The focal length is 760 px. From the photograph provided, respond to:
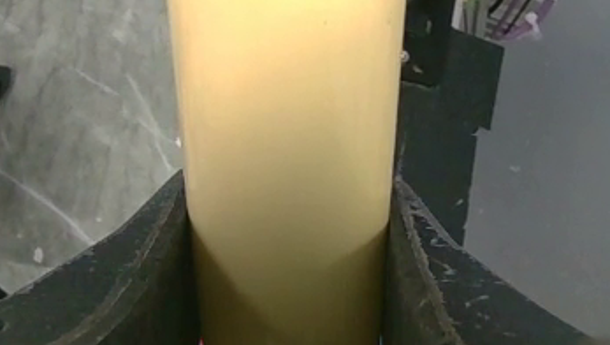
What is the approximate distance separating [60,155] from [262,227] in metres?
0.379

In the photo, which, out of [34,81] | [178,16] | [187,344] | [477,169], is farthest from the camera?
[477,169]

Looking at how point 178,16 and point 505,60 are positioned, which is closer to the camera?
point 178,16

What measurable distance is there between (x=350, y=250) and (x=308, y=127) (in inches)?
0.92

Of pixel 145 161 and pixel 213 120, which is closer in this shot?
pixel 213 120

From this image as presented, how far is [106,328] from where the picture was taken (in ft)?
0.259

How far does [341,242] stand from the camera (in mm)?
111

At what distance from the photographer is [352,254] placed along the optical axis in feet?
0.372

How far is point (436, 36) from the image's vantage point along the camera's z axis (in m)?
0.524

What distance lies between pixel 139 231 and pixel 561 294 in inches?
17.64

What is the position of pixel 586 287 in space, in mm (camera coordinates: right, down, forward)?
(191, 77, 515)

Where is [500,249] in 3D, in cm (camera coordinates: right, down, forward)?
(13.0, 5.0, 50.6)

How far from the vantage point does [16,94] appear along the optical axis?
1.512ft

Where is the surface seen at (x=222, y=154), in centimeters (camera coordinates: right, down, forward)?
(-1.1, -0.3, 10.3)

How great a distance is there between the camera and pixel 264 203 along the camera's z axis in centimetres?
10.5

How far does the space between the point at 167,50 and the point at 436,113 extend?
0.185 m

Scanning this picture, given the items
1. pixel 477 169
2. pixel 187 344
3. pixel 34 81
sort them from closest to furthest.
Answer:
pixel 187 344, pixel 34 81, pixel 477 169

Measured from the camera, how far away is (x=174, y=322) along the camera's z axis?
0.349ft

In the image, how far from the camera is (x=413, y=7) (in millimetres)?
516

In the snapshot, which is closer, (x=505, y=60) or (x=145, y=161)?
(x=145, y=161)

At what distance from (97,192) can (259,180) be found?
1.230 feet

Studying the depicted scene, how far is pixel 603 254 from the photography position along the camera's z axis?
0.524 metres

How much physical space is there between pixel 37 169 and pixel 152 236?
37.0cm
